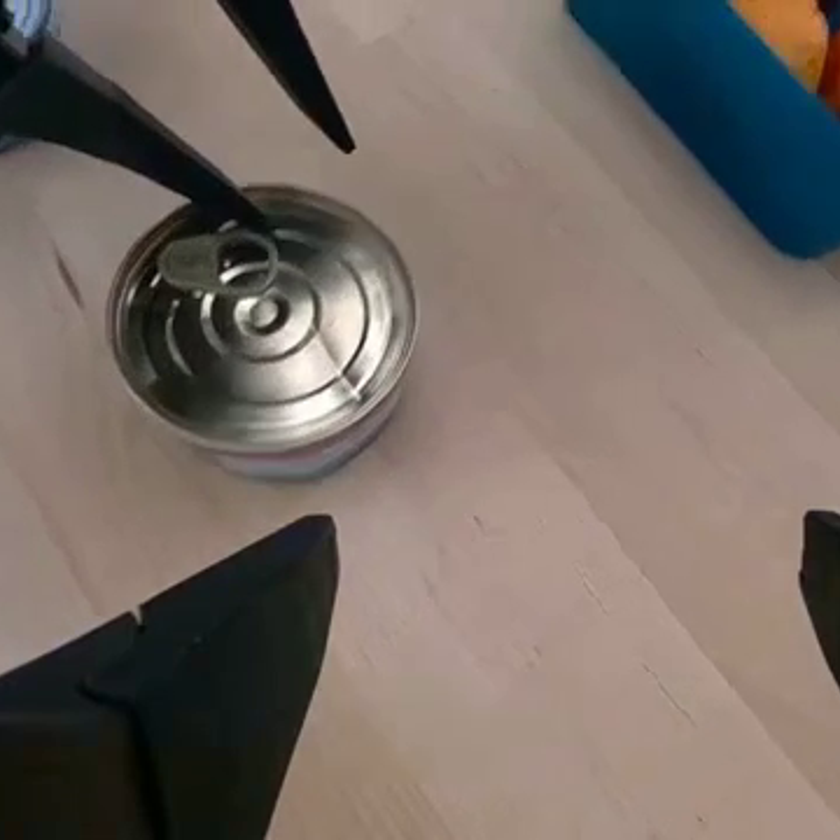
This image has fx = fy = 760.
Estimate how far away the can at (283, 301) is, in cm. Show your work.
Physical size ≈ 8.1 cm
Edges: (186, 440), (348, 209)
Size in pixels = sqrt((348 - 186)^2 + (440 - 209)^2) = 282 px
Depth = focal length * physical size / size in pixels = 760 * 8.1 / 282 = 21.8 cm
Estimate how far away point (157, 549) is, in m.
0.230
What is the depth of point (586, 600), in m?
0.241
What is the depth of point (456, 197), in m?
0.293
